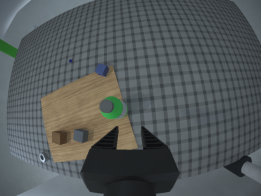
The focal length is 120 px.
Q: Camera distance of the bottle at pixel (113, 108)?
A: about 25.4 centimetres
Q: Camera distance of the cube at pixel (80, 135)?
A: about 33.2 centimetres
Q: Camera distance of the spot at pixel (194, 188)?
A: about 55.0 centimetres
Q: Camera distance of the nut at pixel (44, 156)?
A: about 36.5 centimetres
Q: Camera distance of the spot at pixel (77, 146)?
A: about 36.6 centimetres
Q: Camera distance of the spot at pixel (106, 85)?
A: about 38.5 centimetres
